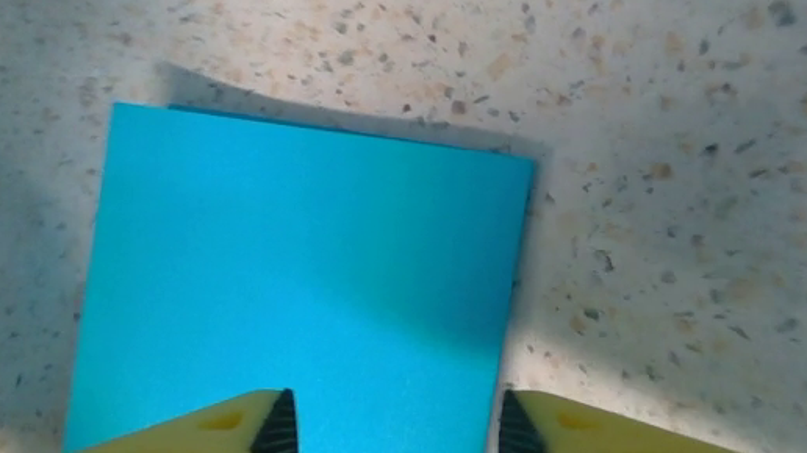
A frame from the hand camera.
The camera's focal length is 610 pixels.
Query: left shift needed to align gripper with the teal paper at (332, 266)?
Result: Yes
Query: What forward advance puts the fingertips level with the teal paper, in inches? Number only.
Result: 1.8
